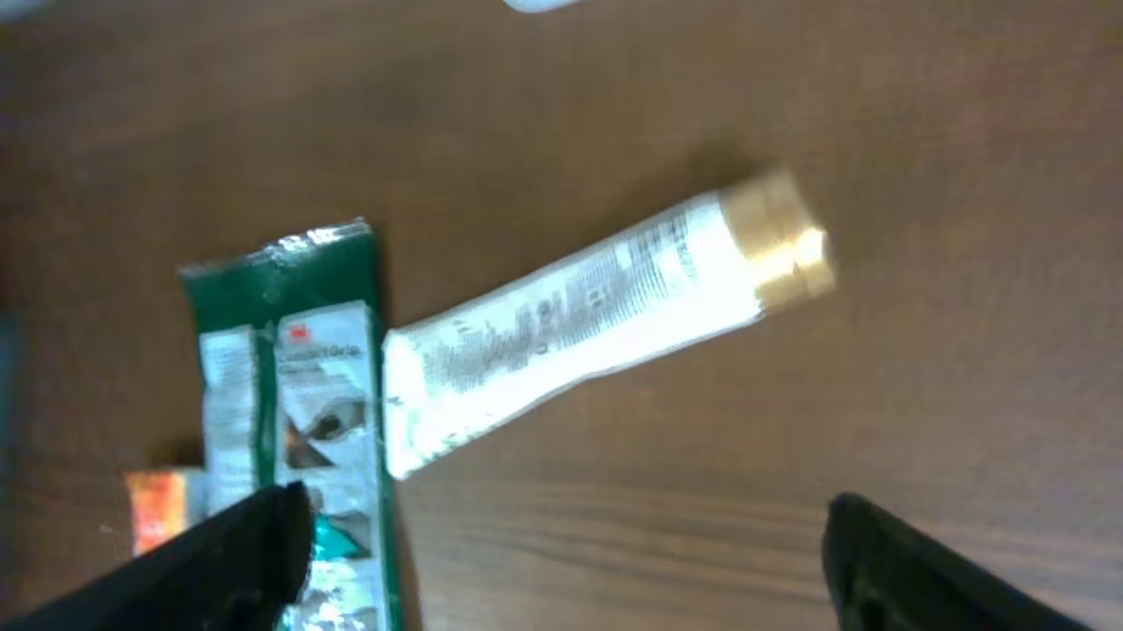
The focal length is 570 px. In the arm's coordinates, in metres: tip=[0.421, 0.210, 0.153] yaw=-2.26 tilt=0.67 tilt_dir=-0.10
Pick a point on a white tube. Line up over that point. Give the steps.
White tube: at (720, 262)
Where the gripper would land: (712, 436)
Gap right in the picture ~ 0.011 m
Gap up in the picture ~ 0.067 m
Picture right, in the arm's axes = (cos(yaw), sin(yaw)) = (cos(-2.26), sin(-2.26)) = (-0.636, -0.772)
Picture up, in the arm's axes = (-sin(yaw), cos(yaw)) = (0.772, -0.636)
Move = gap right * picture right + gap up * picture up = 0.011 * (-0.636, -0.772) + 0.067 * (0.772, -0.636) = (0.045, -0.051) m
Target = tip + move = (0.421, 0.210) + (0.045, -0.051) = (0.466, 0.159) m
Length of the move = sqrt(0.045**2 + (-0.051)**2) = 0.068 m
Already lined up (within 0.02 m)? 0.068 >= 0.02, so no
